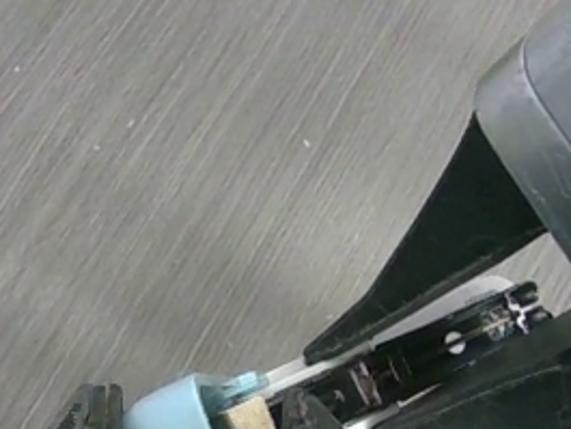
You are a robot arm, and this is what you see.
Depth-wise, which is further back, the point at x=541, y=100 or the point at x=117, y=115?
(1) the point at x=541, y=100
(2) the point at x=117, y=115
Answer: 2
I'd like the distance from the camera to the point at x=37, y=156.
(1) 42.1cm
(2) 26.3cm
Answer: 1
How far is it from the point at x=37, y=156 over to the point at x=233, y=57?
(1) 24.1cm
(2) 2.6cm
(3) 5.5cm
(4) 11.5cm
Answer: 4
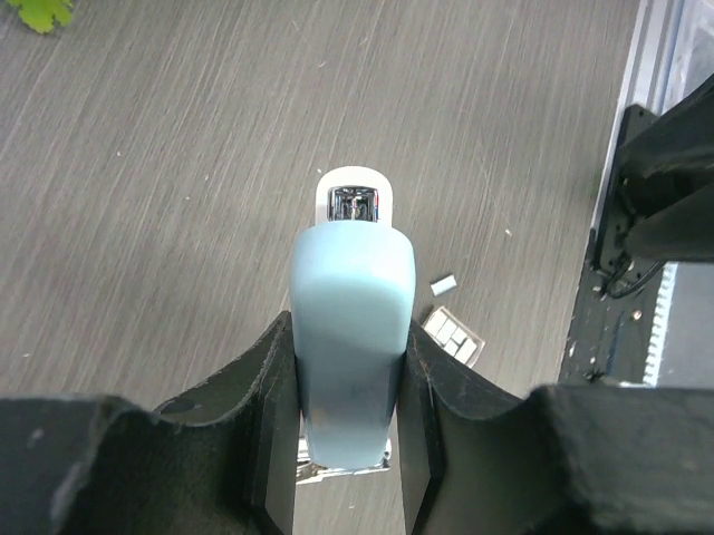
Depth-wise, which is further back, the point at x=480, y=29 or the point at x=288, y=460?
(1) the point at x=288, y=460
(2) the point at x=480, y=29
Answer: 2
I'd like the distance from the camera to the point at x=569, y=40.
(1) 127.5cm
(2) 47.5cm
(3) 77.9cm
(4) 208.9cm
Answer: 2
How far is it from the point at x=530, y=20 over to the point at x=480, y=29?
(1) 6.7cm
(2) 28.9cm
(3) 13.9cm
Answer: 1
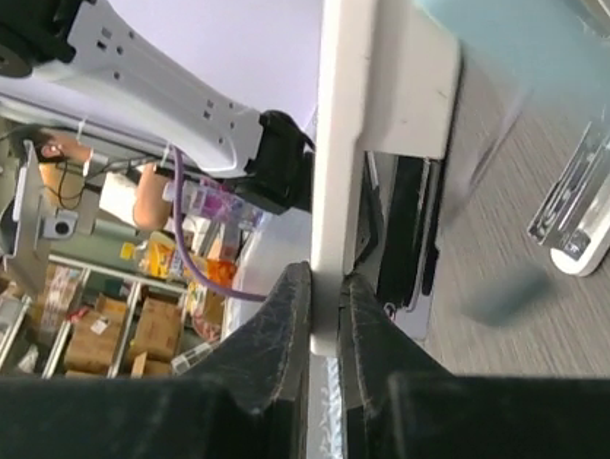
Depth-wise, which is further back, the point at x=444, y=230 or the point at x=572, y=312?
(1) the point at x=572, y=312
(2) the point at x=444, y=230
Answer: 2
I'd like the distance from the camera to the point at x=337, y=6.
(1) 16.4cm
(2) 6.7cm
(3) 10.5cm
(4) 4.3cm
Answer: 3
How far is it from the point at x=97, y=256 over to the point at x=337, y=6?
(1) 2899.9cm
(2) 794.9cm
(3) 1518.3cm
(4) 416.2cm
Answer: 4
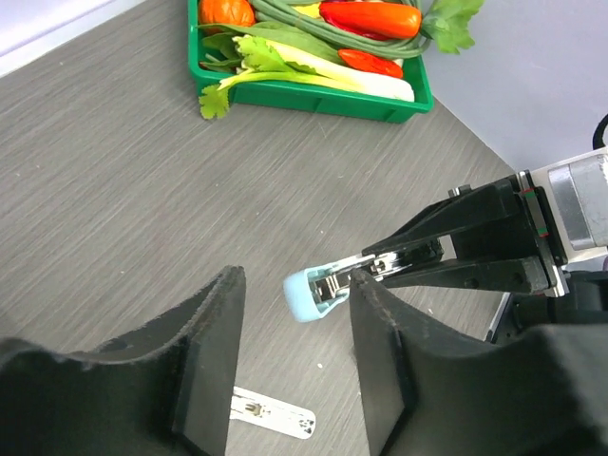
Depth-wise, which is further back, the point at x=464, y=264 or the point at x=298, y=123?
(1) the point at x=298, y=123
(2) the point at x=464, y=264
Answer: 1
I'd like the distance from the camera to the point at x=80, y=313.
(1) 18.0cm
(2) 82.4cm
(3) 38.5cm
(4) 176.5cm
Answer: 3
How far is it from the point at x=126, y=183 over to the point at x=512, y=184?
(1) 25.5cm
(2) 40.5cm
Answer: 2
